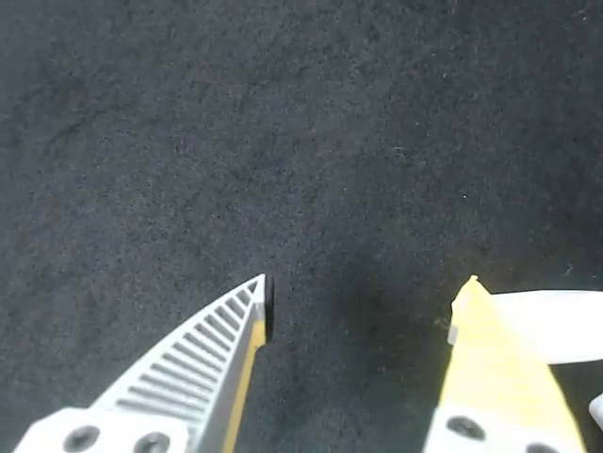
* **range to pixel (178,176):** 0.170 m
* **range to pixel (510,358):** 0.095 m
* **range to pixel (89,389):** 0.166 m
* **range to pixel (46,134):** 0.174 m
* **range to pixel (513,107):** 0.163 m
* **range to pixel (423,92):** 0.166 m
